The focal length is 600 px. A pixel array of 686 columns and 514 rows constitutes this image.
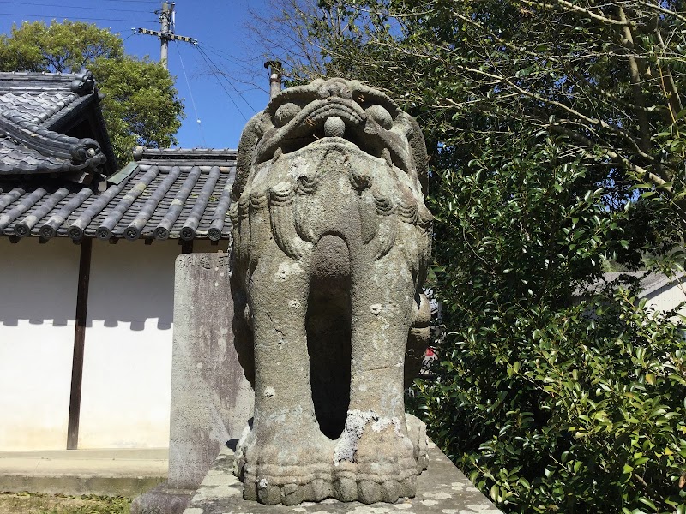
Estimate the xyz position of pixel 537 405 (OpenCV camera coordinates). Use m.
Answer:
(1.25, 0.96, 3.84)

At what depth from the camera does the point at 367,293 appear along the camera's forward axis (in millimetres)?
2012

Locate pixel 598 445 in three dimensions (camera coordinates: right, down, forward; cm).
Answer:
(116, 86, 272)

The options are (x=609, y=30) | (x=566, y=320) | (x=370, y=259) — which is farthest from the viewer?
(x=609, y=30)

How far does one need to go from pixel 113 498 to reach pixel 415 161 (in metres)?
4.39

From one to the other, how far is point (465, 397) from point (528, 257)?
1.01 m

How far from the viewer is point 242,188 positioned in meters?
2.42

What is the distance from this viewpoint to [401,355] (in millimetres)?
2039

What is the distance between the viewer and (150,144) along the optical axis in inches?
592

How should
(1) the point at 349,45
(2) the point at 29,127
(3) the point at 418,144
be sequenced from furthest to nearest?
(2) the point at 29,127
(1) the point at 349,45
(3) the point at 418,144

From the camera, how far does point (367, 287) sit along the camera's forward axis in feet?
6.60

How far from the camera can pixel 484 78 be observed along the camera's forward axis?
490 centimetres

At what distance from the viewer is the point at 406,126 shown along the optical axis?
7.92 feet

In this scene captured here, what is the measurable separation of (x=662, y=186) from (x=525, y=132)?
139 centimetres

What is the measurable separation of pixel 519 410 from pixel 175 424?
213 centimetres

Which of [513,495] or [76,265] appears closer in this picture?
[513,495]

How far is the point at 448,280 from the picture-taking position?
427 cm

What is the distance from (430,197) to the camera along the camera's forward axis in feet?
14.9

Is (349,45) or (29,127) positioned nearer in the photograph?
(349,45)

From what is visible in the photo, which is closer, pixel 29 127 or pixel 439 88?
pixel 439 88

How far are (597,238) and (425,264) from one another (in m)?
1.93

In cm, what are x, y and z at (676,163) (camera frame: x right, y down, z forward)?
(206, -58, 369)

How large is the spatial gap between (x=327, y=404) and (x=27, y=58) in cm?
1569
